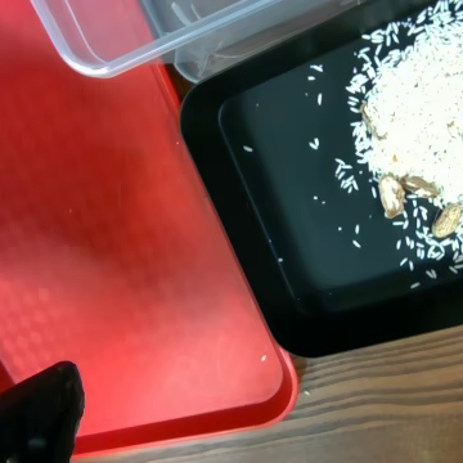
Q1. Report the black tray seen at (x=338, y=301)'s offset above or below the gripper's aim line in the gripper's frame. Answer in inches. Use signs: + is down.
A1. 3.9

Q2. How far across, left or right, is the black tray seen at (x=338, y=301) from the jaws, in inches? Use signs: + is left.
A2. -1.6

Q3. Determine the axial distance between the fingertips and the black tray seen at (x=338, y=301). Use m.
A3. 0.180

